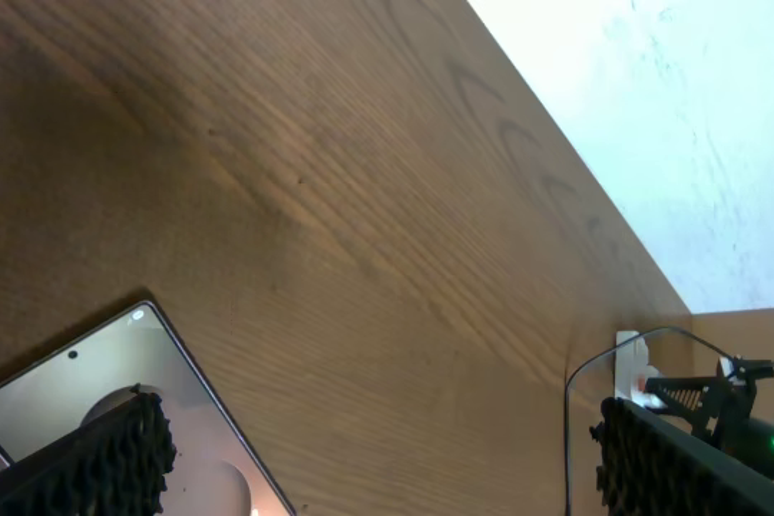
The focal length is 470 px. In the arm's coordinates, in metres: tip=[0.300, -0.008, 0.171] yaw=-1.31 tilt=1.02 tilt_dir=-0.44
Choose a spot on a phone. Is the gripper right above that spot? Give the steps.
Phone: at (75, 384)
Where the gripper would land: (111, 394)
Offset right in the picture ≈ -0.015 m
Offset up in the picture ≈ 0.004 m
Picture right, in the arm's axes = (cos(yaw), sin(yaw)) = (cos(-1.31), sin(-1.31)) = (0.258, -0.966)
Picture up, in the arm's axes = (-sin(yaw), cos(yaw)) = (0.966, 0.258)
Move = offset right · picture right + offset up · picture up = -0.015 · (0.258, -0.966) + 0.004 · (0.966, 0.258) = (0.000, 0.016) m
Target = tip + move = (0.300, -0.008) + (0.000, 0.016) = (0.300, 0.008) m
Length of the move = √(0.000² + 0.016²) = 0.016 m
Lined up (within 0.02 m)? 0.016 < 0.02, so yes
